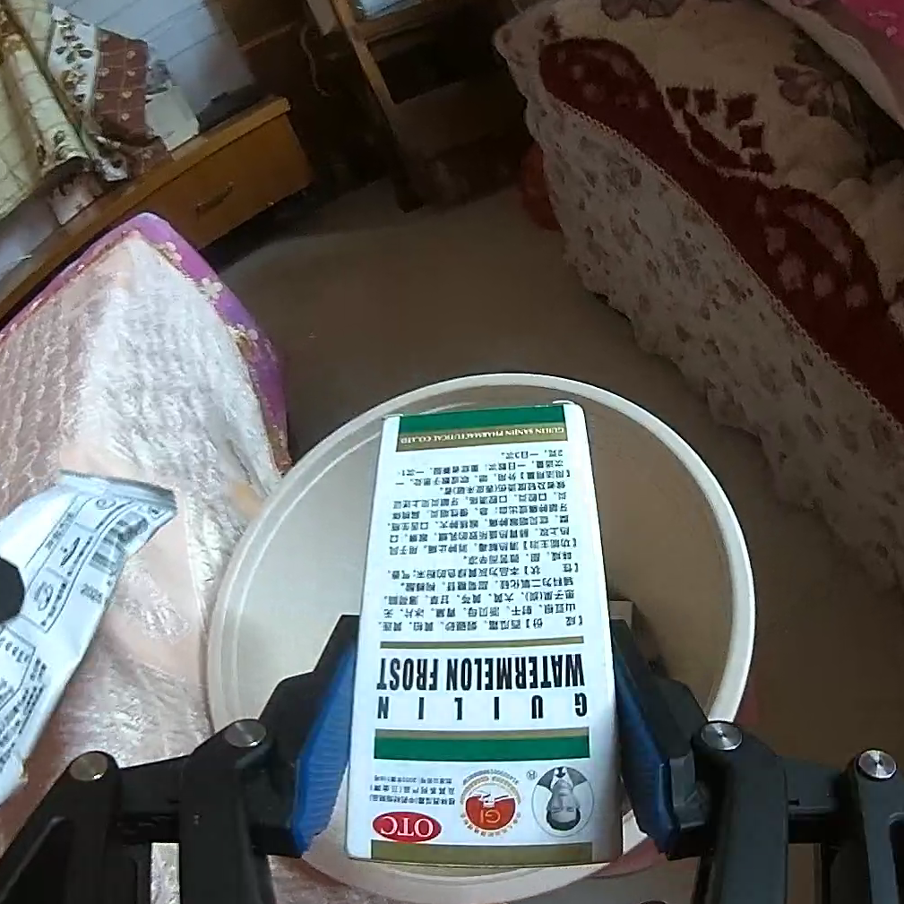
- If this image were displayed mirrored, would the part of the white round plastic bin near (673, 545) show up on the left or right half?
- left
- Suppose the planner flips the frame vertically. Which side, right or left, holds the white round plastic bin near (673, 545)?
- right
